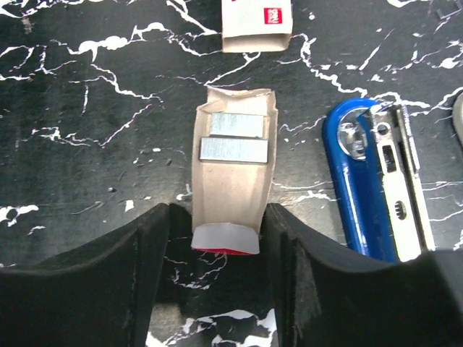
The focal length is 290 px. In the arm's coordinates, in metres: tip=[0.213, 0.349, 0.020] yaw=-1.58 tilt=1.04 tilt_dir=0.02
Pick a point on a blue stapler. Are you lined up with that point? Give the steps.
Blue stapler: pixel (369, 141)
Where the gripper would land, going straight down: (216, 208)
Error right in the image: about 0.073 m
Error up in the image: about 0.030 m
Image right, in the arm's axes = (cos(yaw), sin(yaw)) = (cos(-1.58), sin(-1.58)) = (-0.009, -1.000)
Image up, in the arm's axes = (-sin(yaw), cos(yaw)) = (1.000, -0.009)
Move = error right * image right + error up * image up = 0.073 * (-0.009, -1.000) + 0.030 * (1.000, -0.009) = (0.029, -0.073) m
Target = tip + move = (0.213, 0.349) + (0.029, -0.073) = (0.242, 0.276) m
Distance to move = sqrt(0.029^2 + (-0.073)^2) = 0.079 m
Lined up (within 0.02 m)? 0.079 >= 0.02, so no
